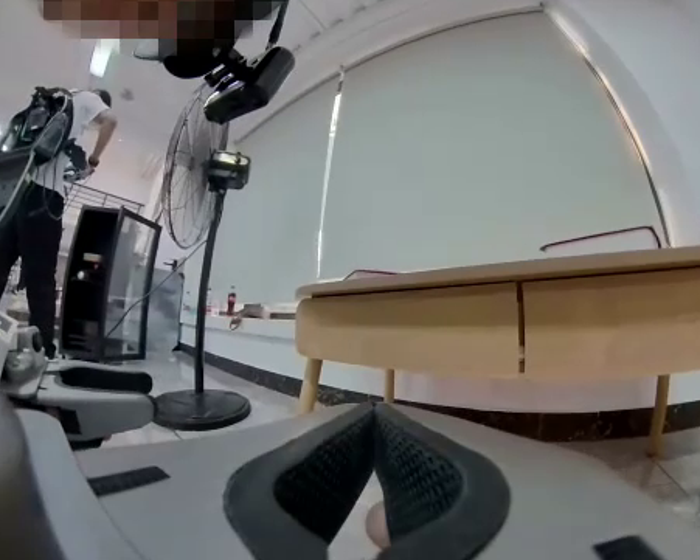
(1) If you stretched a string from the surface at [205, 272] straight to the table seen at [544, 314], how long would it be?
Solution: 1067 mm
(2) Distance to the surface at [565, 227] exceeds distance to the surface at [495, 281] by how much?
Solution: 456 mm
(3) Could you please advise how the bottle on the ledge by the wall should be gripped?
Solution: Gently around its middle, keeping upright
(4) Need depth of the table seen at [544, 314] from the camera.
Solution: 209 mm
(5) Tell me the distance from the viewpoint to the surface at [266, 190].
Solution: 1951 mm
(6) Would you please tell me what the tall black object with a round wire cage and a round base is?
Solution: A pedestal fan
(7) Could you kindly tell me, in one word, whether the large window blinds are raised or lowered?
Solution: Lowered
